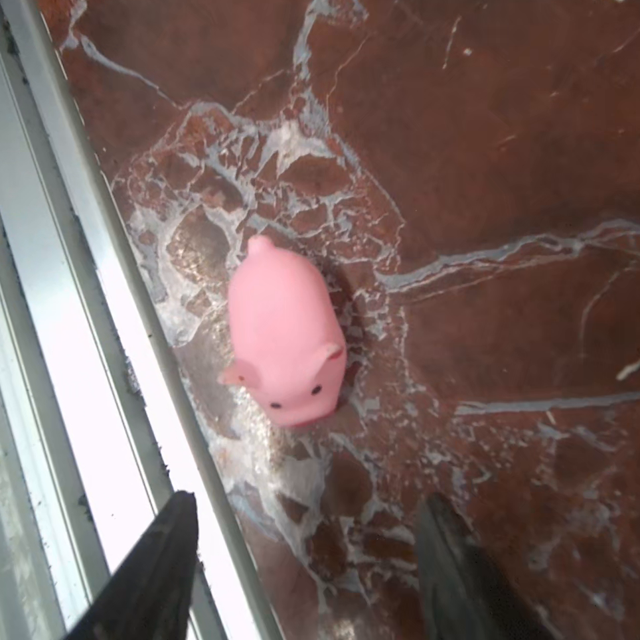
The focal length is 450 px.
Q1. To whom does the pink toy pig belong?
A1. The photo cannot show that.

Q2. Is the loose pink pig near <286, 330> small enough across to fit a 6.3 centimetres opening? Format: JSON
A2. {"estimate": true}

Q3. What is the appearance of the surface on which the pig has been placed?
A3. It is a reddish-brown, marble-like surface with pale grey and white veins.

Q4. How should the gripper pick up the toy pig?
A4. It should close gently around the sides of the body, as the toy may be soft and could deform.

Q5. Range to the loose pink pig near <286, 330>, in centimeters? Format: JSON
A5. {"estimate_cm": 12}

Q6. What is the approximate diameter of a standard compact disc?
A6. About 12 centimetres.

